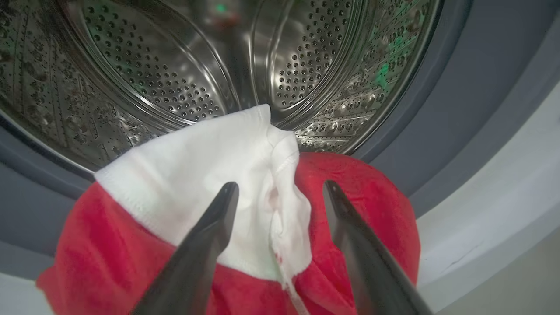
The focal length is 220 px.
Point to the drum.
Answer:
[152,65]

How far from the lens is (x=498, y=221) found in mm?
136

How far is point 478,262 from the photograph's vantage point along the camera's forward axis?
0.149 metres
